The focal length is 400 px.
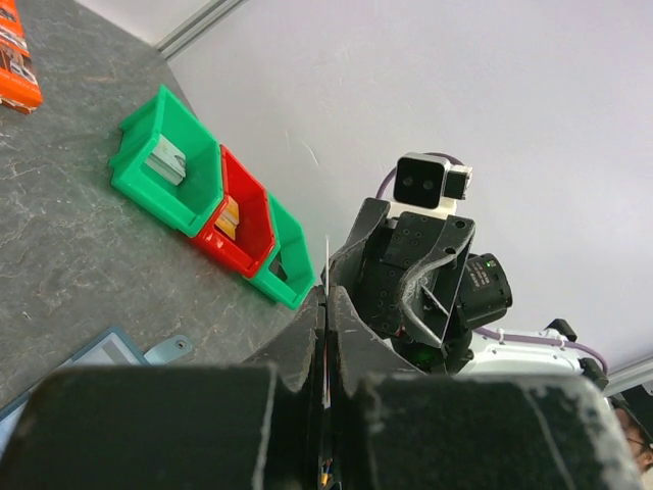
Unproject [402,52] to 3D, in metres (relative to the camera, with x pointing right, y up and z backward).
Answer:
(0.133, 0.370, -0.760)

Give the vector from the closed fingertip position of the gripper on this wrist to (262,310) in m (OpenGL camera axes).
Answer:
(-0.112, -0.086, -0.504)

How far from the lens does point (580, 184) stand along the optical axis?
0.716 meters

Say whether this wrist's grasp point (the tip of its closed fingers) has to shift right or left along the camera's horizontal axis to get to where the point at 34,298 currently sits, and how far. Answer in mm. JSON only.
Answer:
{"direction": "left", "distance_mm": 239}

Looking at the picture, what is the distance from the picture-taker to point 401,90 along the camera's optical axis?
0.766m

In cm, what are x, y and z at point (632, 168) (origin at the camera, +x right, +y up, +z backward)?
(52.7, 13.6, -69.6)

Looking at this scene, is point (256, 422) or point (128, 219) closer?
point (256, 422)

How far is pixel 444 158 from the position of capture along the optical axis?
13.54 inches

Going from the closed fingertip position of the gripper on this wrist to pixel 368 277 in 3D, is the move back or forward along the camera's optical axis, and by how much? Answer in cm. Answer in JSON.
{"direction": "forward", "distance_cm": 16.3}

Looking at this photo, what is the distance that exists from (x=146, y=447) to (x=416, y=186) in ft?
1.104

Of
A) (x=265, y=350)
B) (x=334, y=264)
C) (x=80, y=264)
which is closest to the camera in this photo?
(x=265, y=350)

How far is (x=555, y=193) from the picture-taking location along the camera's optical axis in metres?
0.726

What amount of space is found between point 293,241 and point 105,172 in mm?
369

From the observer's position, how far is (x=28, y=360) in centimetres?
29.3

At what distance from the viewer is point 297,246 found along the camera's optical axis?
0.767 meters

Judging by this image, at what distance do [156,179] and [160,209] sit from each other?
0.323 feet

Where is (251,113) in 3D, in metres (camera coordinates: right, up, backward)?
(-0.169, 0.275, -0.829)

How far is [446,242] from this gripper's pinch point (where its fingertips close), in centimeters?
16.6

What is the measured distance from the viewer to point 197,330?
48.1 centimetres

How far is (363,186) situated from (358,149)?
0.240ft

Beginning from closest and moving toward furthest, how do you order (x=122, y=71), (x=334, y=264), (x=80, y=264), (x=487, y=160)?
(x=334, y=264)
(x=80, y=264)
(x=122, y=71)
(x=487, y=160)

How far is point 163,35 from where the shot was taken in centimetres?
82.7

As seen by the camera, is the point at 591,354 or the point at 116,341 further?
the point at 591,354

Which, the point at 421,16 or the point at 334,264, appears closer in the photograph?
the point at 334,264

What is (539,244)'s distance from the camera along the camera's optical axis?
2.438 ft

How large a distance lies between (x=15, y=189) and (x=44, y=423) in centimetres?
42.0

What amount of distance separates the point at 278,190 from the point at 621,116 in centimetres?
64.3
